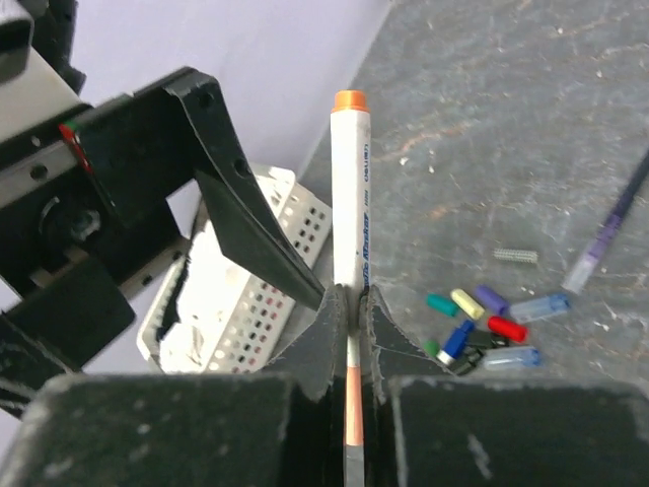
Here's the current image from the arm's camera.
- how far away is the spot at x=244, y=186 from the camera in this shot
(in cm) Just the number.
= 20.7
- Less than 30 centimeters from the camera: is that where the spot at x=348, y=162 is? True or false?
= True
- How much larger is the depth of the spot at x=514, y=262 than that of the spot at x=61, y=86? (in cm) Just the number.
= 18.4
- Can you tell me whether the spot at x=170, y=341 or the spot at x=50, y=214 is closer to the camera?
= spot at x=50, y=214
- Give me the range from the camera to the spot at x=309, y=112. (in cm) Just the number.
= 73.0
